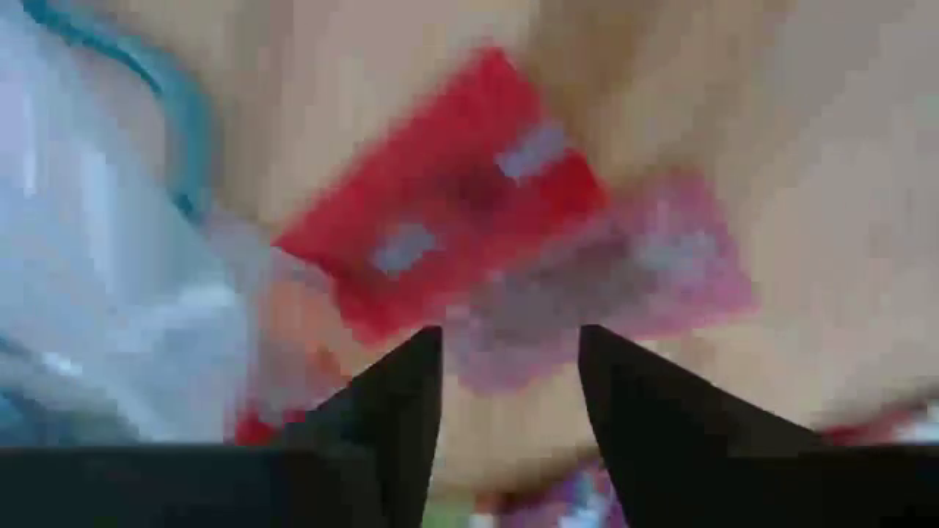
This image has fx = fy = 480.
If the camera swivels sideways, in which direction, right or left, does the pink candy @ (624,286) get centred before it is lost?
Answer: right
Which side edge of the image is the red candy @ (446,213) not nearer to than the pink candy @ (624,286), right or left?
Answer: right
